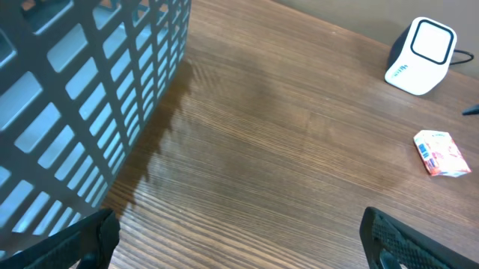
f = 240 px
the grey basket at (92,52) left or right of hand	left
the grey basket along-axis offset from fingertips	7.4 cm
vertical error from the gripper axis to the grey basket, wrist view	up by 5.4 cm
